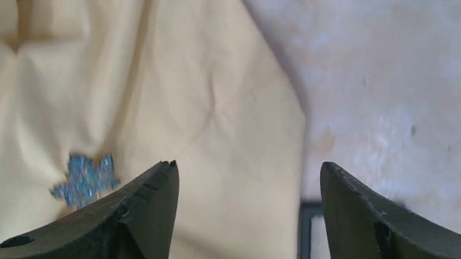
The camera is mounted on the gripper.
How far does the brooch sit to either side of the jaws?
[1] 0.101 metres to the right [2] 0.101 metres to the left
[2] 0.101 metres to the left
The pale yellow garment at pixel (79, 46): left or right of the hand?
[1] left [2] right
[1] left
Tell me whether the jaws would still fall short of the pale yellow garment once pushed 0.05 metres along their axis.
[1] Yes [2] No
[1] Yes
